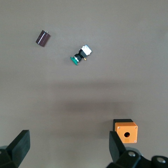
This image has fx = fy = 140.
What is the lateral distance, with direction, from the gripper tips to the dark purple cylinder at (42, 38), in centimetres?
Left by 11.7 cm

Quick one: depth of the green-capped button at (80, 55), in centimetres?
49.4 cm

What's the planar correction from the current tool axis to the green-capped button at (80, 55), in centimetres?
Right by 1.8 cm and up by 12.6 cm

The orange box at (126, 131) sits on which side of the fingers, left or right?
Right

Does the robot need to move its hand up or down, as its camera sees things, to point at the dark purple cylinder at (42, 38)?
Up

